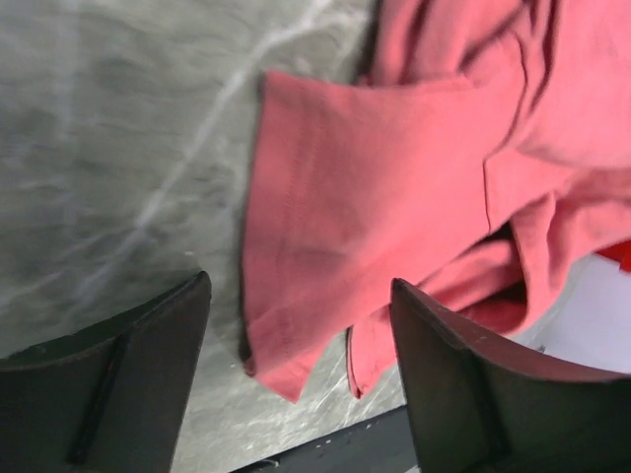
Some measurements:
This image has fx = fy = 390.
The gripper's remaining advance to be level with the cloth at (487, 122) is 5.3 cm.
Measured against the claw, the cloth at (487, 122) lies right.
